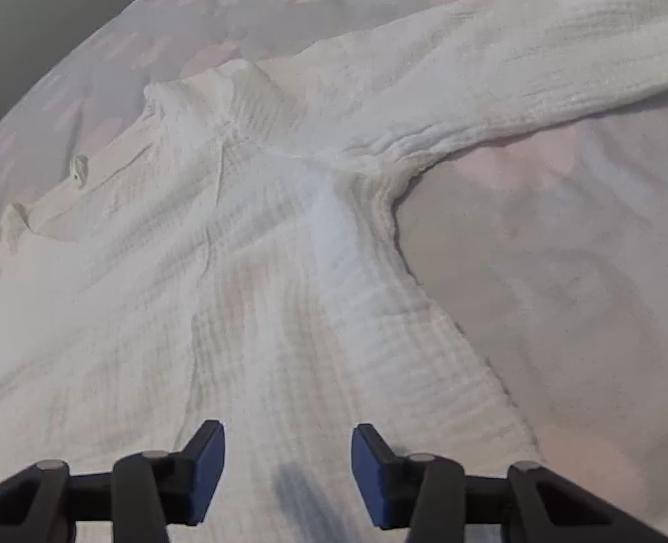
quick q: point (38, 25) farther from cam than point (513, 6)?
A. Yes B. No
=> A.
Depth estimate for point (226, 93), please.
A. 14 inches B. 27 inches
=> A.
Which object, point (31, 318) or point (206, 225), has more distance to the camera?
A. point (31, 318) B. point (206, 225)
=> A.
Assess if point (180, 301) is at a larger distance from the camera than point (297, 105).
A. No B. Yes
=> A.
